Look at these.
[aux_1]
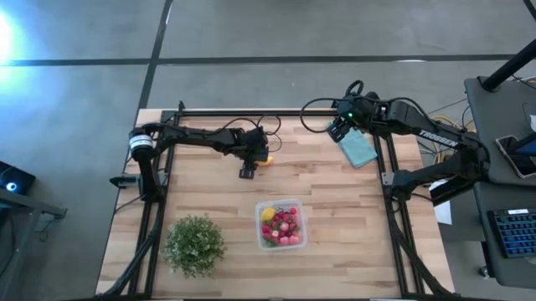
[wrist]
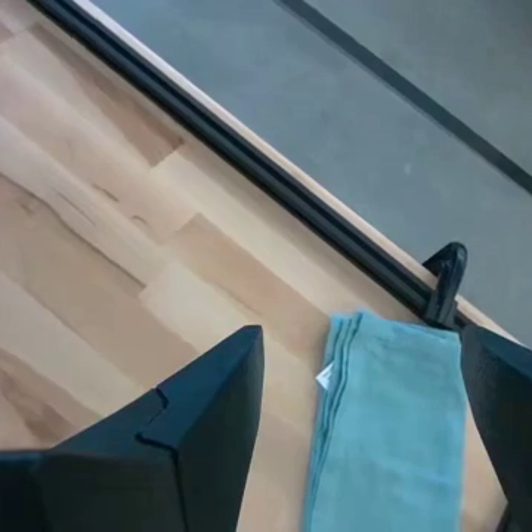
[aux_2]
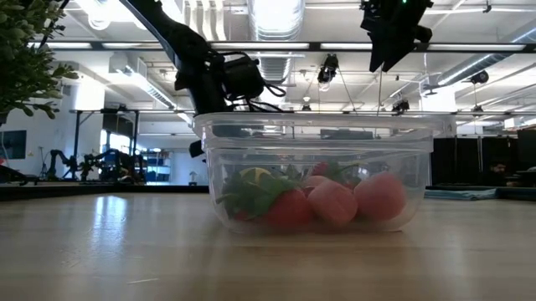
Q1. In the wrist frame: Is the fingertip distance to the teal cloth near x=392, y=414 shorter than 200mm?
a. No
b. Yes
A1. a

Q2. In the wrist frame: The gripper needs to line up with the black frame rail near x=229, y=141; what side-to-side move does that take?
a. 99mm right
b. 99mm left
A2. b

